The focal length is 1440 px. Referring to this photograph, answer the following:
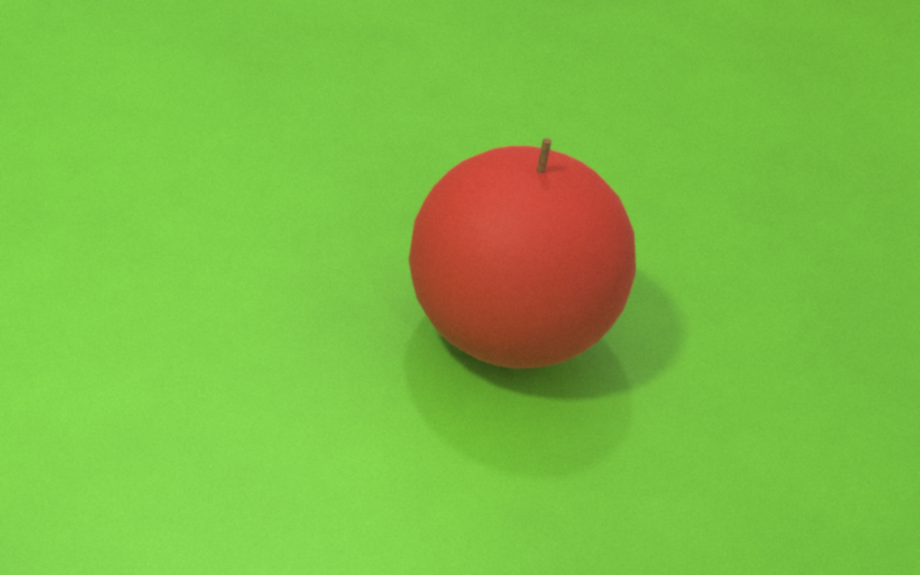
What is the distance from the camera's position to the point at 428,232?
40.3cm

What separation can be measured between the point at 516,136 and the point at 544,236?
0.145 meters

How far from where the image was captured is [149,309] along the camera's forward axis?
0.426 metres

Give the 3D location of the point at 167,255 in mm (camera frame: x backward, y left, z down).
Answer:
(-447, 91, -10)

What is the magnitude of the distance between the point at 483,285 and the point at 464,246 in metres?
0.012

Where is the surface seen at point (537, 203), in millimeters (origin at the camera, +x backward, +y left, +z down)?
(-393, -21, -23)

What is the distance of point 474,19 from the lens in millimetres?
594

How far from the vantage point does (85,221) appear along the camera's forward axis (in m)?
0.454

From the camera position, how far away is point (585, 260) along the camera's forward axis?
0.392 m

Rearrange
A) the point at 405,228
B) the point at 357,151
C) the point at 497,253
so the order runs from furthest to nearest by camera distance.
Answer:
the point at 357,151 > the point at 405,228 > the point at 497,253

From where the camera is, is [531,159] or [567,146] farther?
[567,146]

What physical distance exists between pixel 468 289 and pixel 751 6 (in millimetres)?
303

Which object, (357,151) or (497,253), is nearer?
(497,253)

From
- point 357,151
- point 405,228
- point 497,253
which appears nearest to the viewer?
point 497,253

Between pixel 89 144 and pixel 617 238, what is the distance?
19.2cm

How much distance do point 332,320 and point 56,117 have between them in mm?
137

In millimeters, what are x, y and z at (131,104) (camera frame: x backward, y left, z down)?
(-509, 116, -65)

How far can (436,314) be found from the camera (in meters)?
0.408

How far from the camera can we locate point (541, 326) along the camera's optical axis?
0.395m

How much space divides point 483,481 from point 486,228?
0.069 meters

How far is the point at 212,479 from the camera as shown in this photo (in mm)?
378

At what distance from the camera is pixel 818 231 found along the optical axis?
1.668 feet

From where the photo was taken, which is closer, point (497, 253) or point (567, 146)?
point (497, 253)
